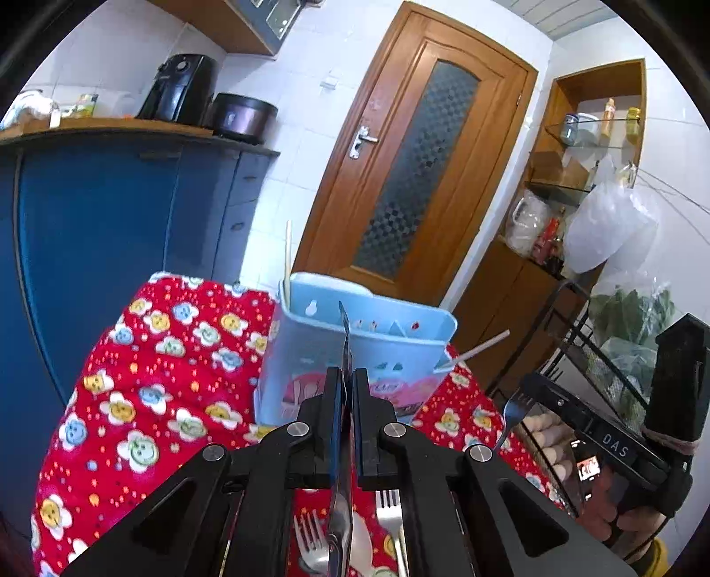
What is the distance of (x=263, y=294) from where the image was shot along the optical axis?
1.426ft

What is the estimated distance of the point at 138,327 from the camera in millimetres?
277

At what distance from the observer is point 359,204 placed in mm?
1345

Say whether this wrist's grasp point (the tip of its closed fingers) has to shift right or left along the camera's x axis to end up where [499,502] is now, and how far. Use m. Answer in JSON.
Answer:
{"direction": "right", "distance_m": 0.037}

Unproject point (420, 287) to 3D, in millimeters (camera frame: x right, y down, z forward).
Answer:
(401, -94, 1535)

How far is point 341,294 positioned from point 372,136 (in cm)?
124.6

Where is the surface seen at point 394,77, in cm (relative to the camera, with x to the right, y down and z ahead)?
(22.4, -114.4, 102.4)

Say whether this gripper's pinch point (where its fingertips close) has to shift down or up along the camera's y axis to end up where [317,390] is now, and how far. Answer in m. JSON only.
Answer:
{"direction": "down", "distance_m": 0.038}

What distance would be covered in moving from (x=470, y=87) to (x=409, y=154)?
563mm

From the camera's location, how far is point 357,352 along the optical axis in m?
0.21

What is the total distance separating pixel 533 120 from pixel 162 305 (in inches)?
71.61

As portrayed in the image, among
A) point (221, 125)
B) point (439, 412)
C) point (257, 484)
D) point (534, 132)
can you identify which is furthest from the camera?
point (534, 132)

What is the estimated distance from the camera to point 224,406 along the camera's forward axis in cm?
24.9

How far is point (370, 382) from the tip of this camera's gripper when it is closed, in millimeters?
108

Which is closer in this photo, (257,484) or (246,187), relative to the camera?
(257,484)

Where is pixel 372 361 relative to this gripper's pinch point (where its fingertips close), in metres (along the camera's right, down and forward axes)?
(0.018, 0.012, 0.091)

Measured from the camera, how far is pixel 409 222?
1.39 meters

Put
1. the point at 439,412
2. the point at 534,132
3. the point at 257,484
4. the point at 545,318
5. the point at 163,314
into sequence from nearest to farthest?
the point at 257,484 < the point at 163,314 < the point at 439,412 < the point at 545,318 < the point at 534,132

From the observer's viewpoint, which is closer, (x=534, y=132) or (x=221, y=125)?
(x=221, y=125)

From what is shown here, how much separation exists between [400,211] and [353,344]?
129.1cm

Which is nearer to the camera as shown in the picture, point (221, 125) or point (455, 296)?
point (221, 125)

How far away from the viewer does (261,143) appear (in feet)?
3.42

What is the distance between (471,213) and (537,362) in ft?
2.99

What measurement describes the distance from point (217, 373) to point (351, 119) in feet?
4.34

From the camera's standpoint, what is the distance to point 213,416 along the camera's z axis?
0.23 metres

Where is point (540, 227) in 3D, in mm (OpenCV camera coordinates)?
(880, -354, 1007)

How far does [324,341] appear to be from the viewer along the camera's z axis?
20.0 centimetres
